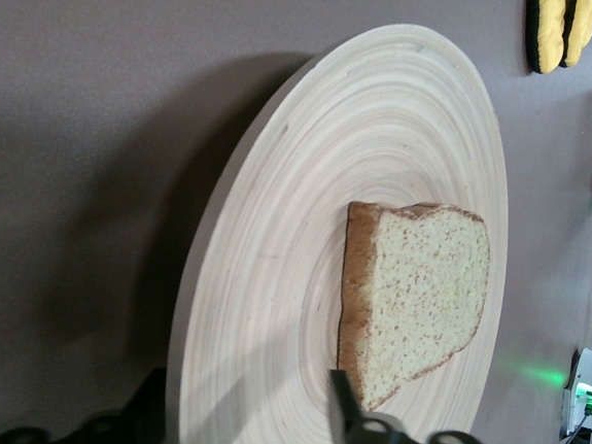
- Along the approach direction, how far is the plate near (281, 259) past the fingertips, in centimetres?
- 1.3 centimetres
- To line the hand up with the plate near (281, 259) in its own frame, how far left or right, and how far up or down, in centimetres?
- right 1.4 centimetres, then up 5.8 centimetres
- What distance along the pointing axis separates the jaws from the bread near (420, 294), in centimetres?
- 8.1 centimetres
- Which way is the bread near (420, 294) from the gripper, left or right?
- right
